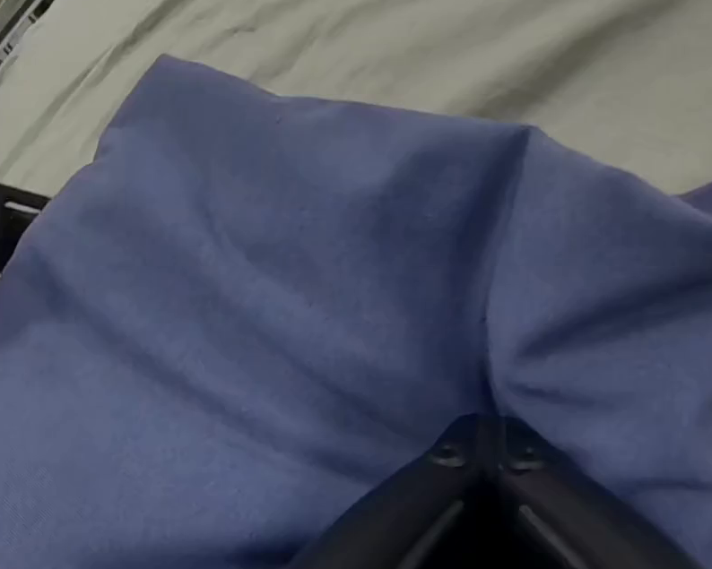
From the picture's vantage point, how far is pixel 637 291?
0.396ft

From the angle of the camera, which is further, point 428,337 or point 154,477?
point 154,477

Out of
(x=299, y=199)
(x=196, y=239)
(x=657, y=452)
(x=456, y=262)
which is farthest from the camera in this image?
(x=196, y=239)

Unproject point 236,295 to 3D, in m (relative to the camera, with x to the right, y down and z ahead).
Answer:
(-0.045, 0.005, 0.192)

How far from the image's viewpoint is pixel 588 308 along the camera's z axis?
0.413 ft

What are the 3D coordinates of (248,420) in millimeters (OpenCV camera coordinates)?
(-40, 50, 185)

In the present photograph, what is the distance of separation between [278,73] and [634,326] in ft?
0.568

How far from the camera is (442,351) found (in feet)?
0.523

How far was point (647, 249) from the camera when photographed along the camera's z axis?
118 mm

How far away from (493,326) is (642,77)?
0.085 meters

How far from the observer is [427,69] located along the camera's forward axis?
0.535 feet

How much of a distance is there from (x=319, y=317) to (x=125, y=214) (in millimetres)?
111

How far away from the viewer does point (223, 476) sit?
180mm

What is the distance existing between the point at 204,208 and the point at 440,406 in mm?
119

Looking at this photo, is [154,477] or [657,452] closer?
[657,452]

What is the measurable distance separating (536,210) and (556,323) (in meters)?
0.033

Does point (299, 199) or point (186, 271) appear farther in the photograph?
point (186, 271)

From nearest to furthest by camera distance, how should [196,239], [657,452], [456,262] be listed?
1. [657,452]
2. [456,262]
3. [196,239]

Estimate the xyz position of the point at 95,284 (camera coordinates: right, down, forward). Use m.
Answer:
(-0.122, 0.004, 0.224)

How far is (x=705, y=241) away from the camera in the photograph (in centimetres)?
11.1

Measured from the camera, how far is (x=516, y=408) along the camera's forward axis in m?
0.138

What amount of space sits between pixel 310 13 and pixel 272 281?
0.128 m

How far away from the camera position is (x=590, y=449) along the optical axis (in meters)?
0.121
